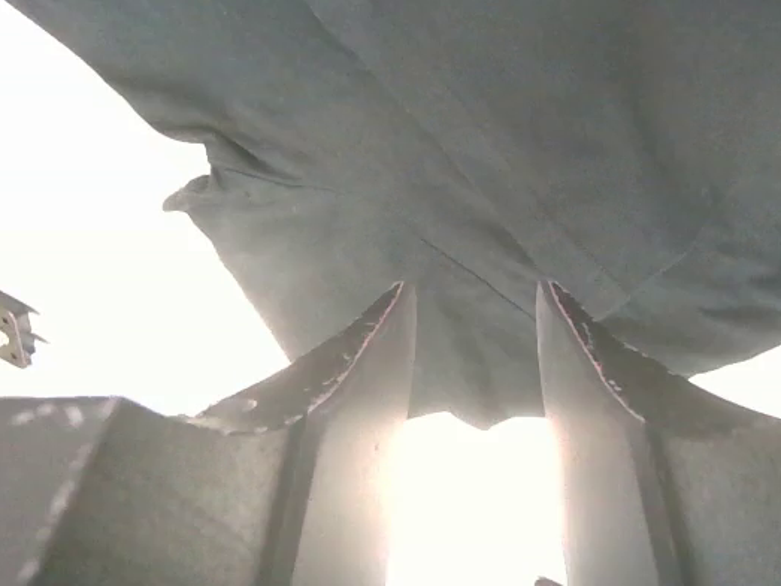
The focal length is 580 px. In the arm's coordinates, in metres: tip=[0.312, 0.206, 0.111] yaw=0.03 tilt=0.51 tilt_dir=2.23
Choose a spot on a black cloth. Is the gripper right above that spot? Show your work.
Black cloth: at (651, 88)
Where the gripper would land: (550, 173)
Gap right in the image ≈ 0.035 m
Gap up in the image ≈ 0.036 m
Image right, in the arm's axes = (cos(yaw), sin(yaw)) = (cos(0.03), sin(0.03)) = (1.000, 0.030)
Image up, in the arm's axes = (-sin(yaw), cos(yaw)) = (-0.030, 1.000)
Move = gap right × image right + gap up × image up = 0.035 × (1.000, 0.030) + 0.036 × (-0.030, 1.000) = (0.034, 0.037) m
Goal = tip + move = (0.312, 0.206) + (0.034, 0.037) = (0.346, 0.243) m
Distance to move = √(0.034² + 0.037²) = 0.050 m
Lined up (within 0.02 m)? 0.050 ≥ 0.02, so no
